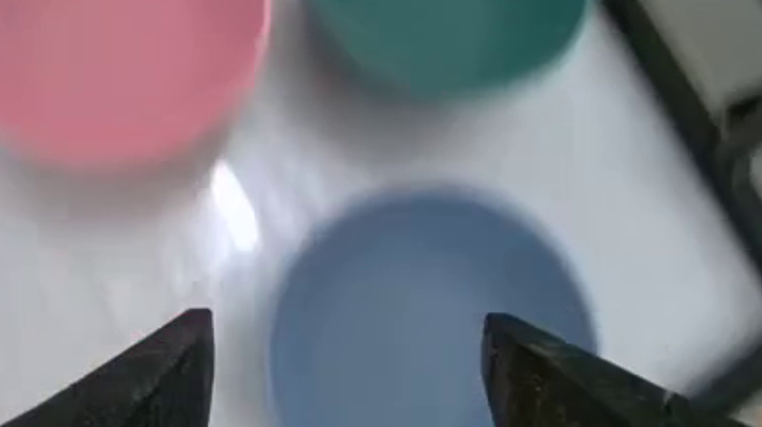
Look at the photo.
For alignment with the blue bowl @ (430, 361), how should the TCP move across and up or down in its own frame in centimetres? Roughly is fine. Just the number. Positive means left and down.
-6, 12
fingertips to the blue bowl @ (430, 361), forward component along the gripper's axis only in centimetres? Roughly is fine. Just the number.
19
